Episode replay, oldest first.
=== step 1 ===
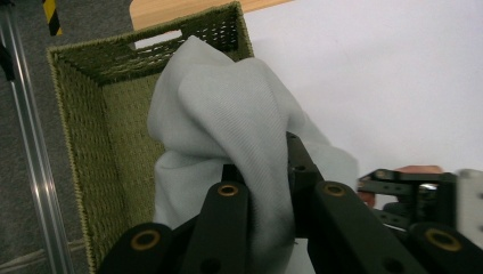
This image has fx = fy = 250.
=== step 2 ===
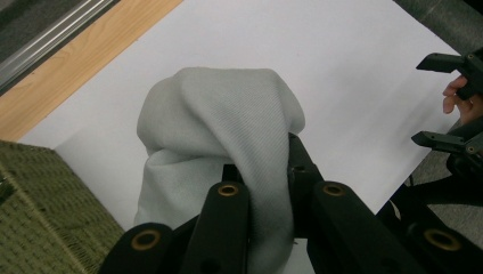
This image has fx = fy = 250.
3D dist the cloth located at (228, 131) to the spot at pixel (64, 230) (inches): 11.9
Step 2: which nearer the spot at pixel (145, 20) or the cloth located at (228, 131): cloth located at (228, 131)
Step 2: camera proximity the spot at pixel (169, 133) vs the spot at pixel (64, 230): spot at pixel (169, 133)
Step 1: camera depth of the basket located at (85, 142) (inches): 13.3
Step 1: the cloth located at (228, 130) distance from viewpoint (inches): 3.2
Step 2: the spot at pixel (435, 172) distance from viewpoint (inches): 42.4
